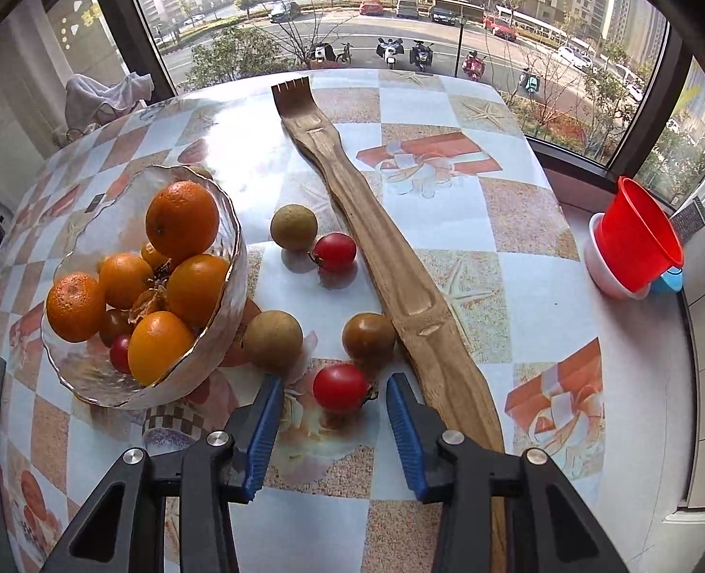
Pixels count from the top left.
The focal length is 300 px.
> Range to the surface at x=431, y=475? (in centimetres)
Around 6.3 centimetres.
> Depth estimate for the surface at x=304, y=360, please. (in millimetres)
The surface at x=304, y=360 sits about 132 millimetres away.
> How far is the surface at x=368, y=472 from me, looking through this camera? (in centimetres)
10.8 centimetres, roughly.
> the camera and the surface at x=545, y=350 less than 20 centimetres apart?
yes
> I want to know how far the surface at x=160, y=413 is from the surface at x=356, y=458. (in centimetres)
Around 10.3 centimetres.
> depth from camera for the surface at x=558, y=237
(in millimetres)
Approximately 156 millimetres.
